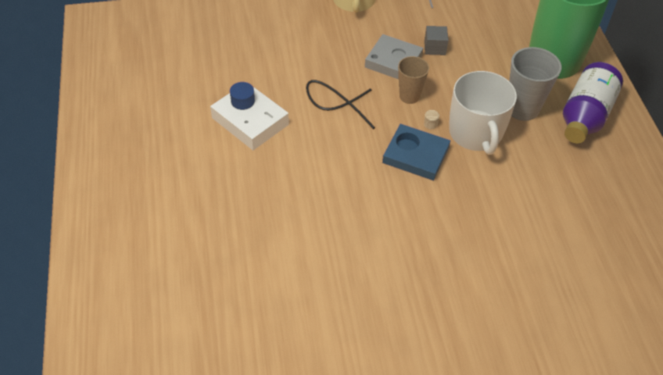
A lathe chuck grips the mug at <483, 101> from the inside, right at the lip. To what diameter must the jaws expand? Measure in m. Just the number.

0.085

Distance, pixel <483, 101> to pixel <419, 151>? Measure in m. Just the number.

0.139

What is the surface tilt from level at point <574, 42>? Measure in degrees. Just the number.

88

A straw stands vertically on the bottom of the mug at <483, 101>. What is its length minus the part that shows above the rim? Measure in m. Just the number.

0.076

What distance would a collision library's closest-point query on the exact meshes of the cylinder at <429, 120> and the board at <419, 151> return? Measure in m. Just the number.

0.021

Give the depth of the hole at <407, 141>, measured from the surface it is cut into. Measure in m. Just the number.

0.015

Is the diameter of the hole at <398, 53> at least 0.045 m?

No

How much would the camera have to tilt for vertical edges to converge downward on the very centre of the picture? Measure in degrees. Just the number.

38

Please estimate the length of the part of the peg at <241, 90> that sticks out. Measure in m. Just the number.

0.023

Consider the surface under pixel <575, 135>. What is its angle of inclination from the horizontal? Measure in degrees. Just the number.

90

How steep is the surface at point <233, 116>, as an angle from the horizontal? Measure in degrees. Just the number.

1

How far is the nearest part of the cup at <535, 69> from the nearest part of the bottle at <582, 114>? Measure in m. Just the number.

0.028

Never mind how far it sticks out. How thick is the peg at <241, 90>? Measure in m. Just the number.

0.036

